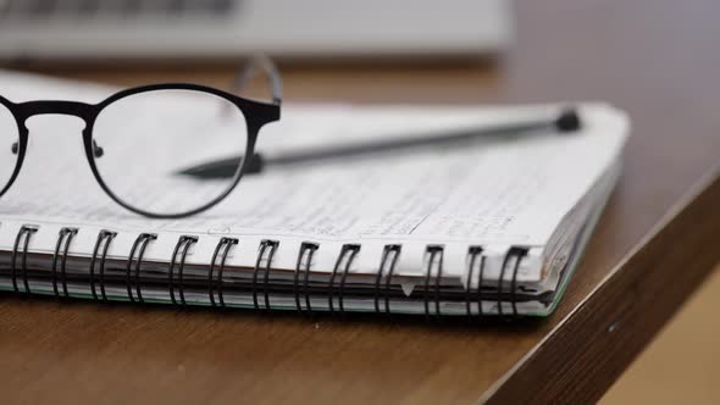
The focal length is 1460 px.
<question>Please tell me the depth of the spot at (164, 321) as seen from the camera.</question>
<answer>approximately 0.385 m</answer>
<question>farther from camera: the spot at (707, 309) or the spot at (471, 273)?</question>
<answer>the spot at (707, 309)</answer>
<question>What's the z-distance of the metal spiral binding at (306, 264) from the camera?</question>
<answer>approximately 0.374 m</answer>
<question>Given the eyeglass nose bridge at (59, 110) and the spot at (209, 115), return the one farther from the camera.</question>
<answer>the spot at (209, 115)</answer>
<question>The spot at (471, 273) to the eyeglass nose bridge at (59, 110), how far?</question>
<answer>approximately 0.129 m</answer>
